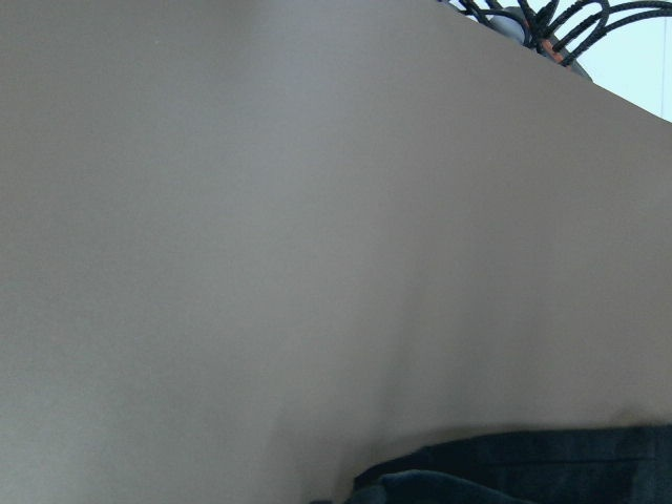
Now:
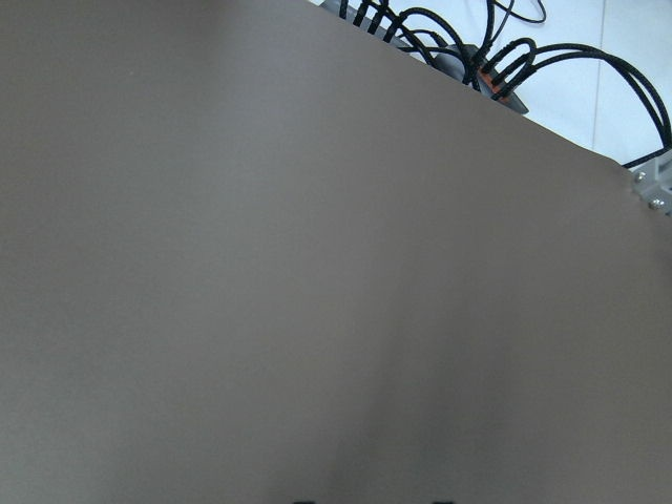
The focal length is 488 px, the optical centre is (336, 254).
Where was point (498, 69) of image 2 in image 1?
[558, 35]
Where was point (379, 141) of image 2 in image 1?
[436, 115]
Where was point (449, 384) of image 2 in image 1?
[523, 396]
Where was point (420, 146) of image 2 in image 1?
[482, 121]
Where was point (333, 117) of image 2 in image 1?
[383, 88]
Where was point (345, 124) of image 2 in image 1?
[398, 97]
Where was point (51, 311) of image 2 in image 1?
[74, 315]
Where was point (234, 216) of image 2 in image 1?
[276, 204]
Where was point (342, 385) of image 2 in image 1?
[402, 398]
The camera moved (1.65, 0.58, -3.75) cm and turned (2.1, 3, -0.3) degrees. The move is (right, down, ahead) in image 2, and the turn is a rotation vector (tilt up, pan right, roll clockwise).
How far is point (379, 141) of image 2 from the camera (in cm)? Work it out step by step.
Match in image 1: (436, 115)
Lens distortion: small
With the camera's turn undone = (436, 115) rotated by (-2.1, -3, 0.3) degrees = (409, 136)
Disparity in x = 409 - 379 = 30 px
Pixels from centre = 409 - 336 = 73 px
Depth = (focal length · move right - pixels from centre · move ahead) / disparity = (488 · 1.65 - 73 · (-3.75)) / 30 = (805.2 - (-273.75)) / 30 = 1078.95 / 30 = 36.0 cm
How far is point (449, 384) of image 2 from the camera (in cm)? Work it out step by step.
Match in image 1: (523, 396)
Lens distortion: small
With the camera's turn undone = (523, 396) rotated by (-2.1, -3, 0.3) degrees = (495, 414)
Disparity in x = 495 - 449 = 46 px
Pixels from centre = 495 - 336 = 159 px
Depth = (focal length · move right - pixels from centre · move ahead) / disparity = (488 · 1.65 - 159 · (-3.75)) / 46 = (805.2 - (-596.25)) / 46 = 1401.45 / 46 = 30.5 cm
